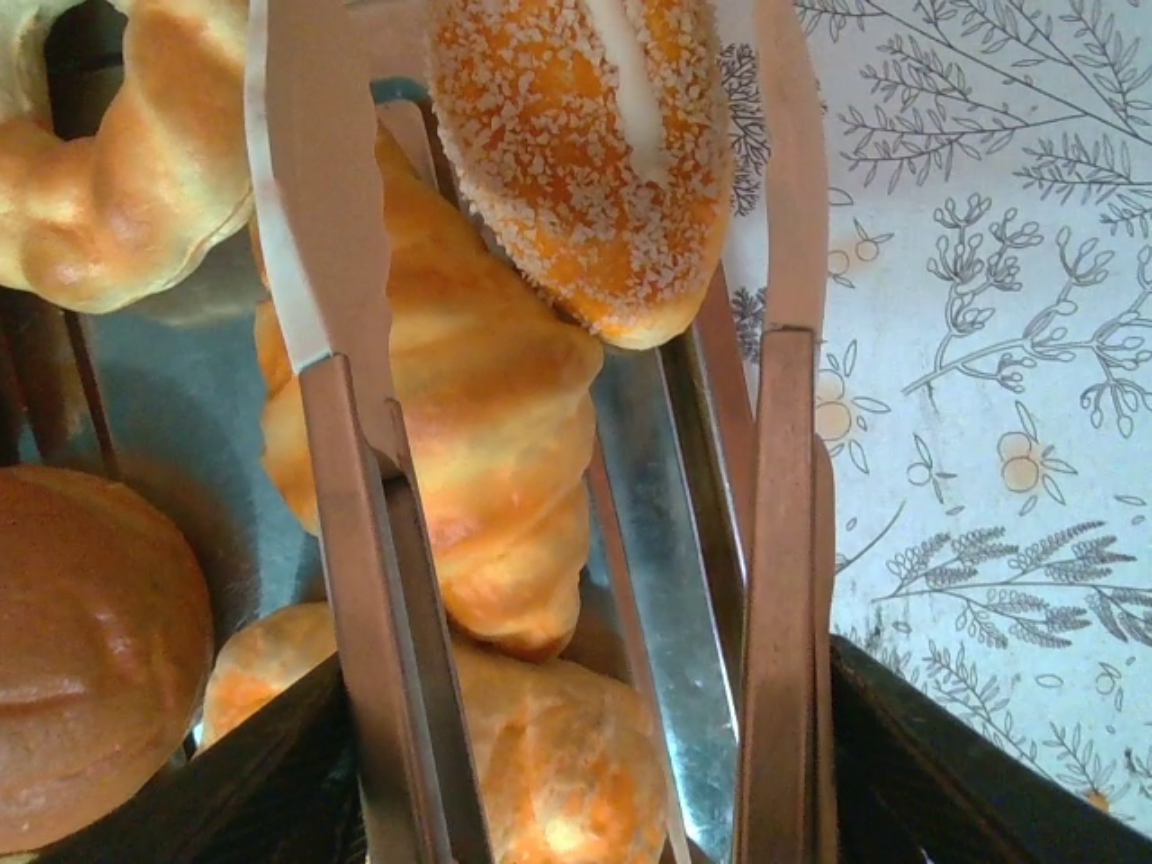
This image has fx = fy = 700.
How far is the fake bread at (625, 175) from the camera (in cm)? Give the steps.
Real span ~ 5.7 cm
Edge pixels: (456, 175), (733, 175)
Apparent span = 733 - 456 = 277 px
Distance = focal length * real span / apparent span = 700 * 5.7 / 277 = 14.4 cm
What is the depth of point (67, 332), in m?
0.188
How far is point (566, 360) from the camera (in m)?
0.152
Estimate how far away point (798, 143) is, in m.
0.094
